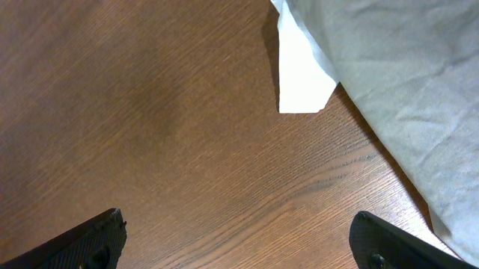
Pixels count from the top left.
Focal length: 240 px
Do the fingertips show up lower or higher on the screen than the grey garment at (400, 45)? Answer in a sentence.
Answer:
The fingertips are lower in the 2D image.
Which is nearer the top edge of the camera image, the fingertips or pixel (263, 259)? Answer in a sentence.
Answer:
The fingertips are nearer the top of the camera image than pixel (263, 259).
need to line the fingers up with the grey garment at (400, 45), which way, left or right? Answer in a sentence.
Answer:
Relative to the end effector, the grey garment at (400, 45) falls on the right.
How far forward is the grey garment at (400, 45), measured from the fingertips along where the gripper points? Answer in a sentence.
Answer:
The approach depth from the fingertips to the grey garment at (400, 45) is about 14.7 centimeters.
